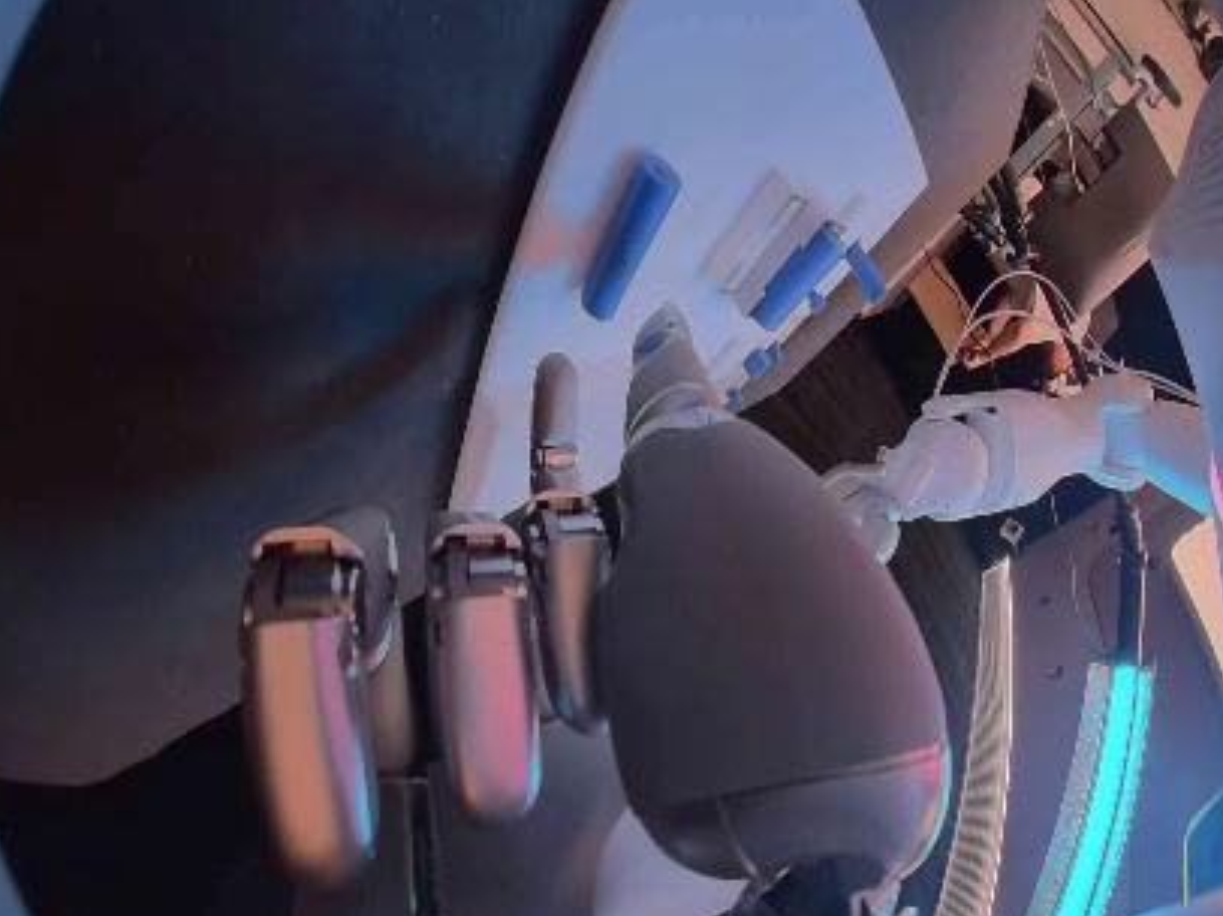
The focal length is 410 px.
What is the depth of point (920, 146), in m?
0.216
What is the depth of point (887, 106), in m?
0.154
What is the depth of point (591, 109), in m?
0.085
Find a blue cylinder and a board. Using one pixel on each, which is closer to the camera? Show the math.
Blue cylinder: pixel (634, 236), depth ≈ 11.4 cm
Board: pixel (718, 22), depth ≈ 8.1 cm
Compare the depths: 8.1 < 11.4
Closer to the camera: board
